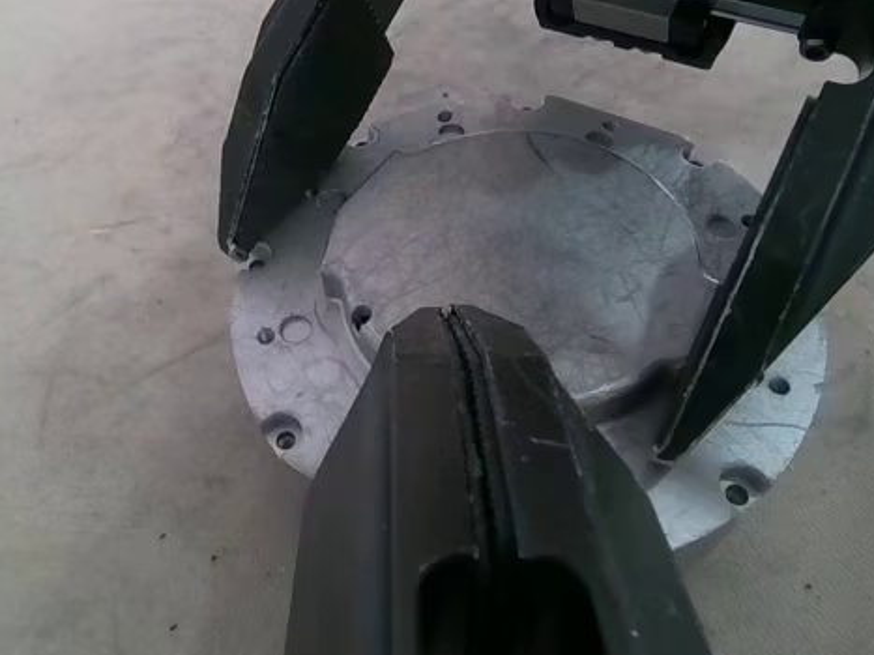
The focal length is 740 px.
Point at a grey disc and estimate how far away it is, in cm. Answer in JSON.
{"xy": [568, 218], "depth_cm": 12.5}
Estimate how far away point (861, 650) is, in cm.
10.0
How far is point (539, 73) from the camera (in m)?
0.19
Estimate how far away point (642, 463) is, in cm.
10.1
